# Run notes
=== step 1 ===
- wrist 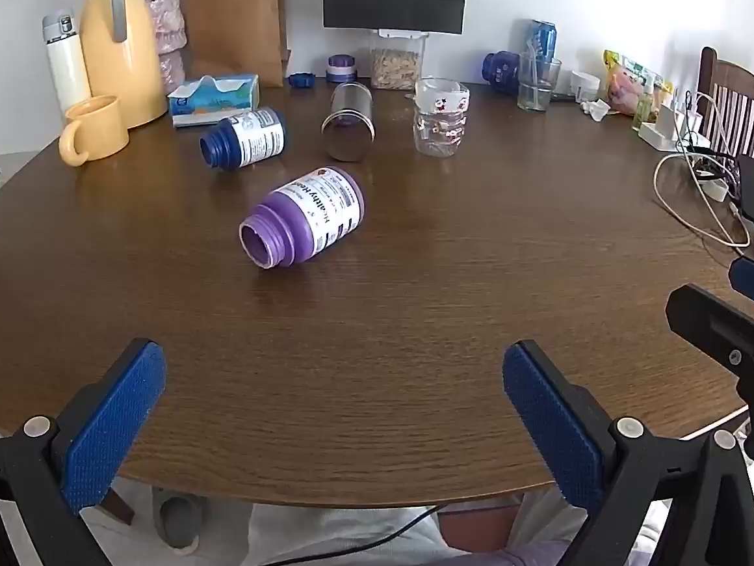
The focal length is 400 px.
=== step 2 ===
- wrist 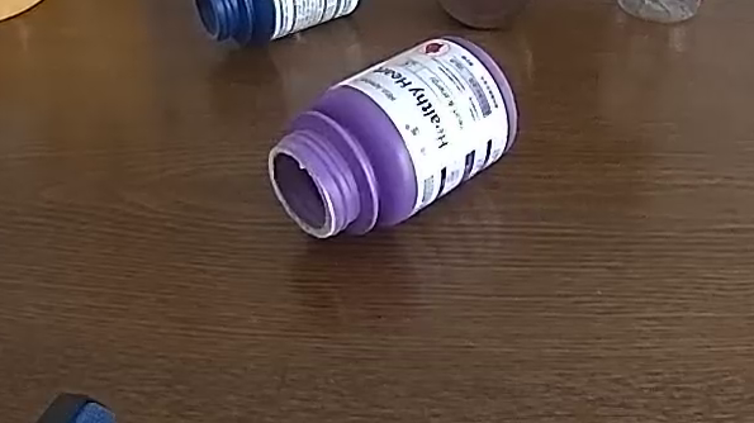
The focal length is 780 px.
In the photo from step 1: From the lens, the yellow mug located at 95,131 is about 497 mm away.
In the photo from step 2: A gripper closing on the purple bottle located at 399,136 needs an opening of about 61 mm.
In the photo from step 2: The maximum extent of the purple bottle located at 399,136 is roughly 109 mm.
